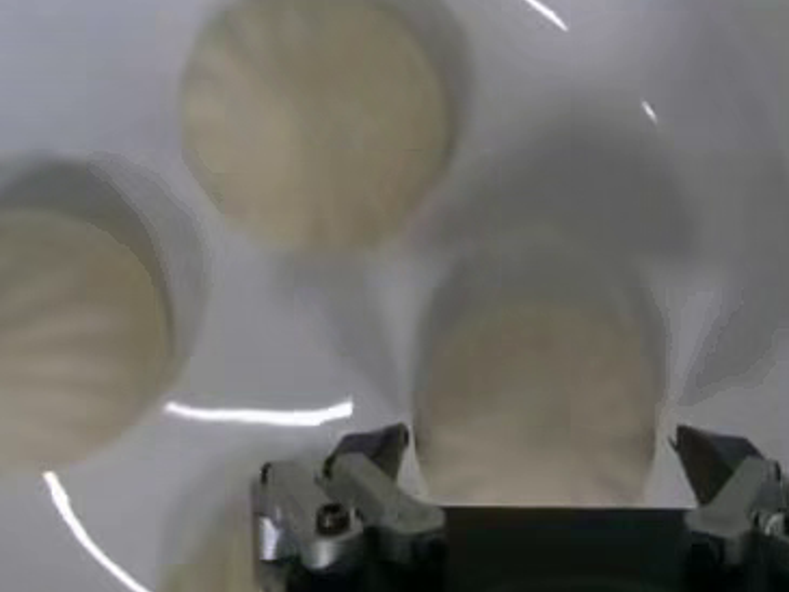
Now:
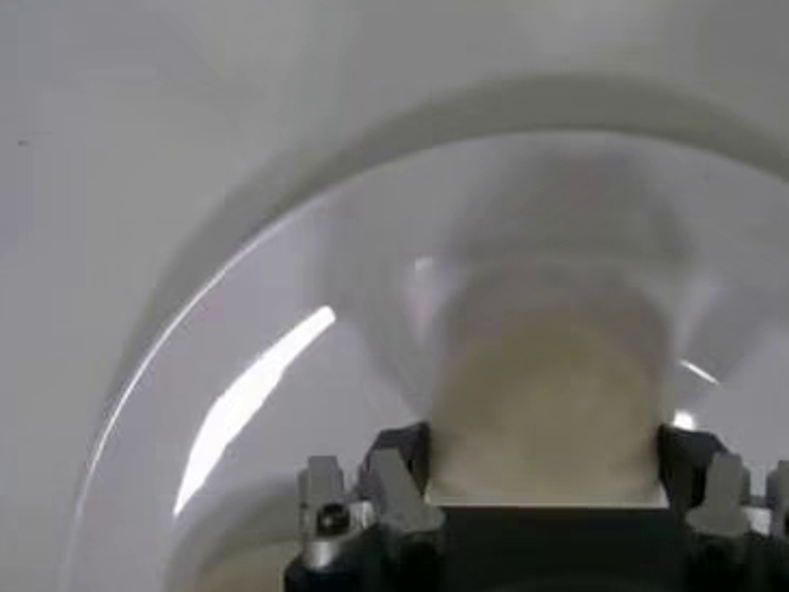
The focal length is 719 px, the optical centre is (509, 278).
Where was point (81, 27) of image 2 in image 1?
out of view
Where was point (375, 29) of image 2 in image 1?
out of view
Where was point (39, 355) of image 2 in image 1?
out of view
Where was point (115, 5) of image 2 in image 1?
out of view
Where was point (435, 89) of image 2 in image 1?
out of view
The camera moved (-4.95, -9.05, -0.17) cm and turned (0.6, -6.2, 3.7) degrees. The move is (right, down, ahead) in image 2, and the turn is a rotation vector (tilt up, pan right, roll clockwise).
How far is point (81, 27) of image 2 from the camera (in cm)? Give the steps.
In image 1: out of view, so can't triangulate
Depth by eye ~ 23.7 cm
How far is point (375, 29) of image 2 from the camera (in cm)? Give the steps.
In image 1: out of view, so can't triangulate
Depth by eye ~ 23.6 cm
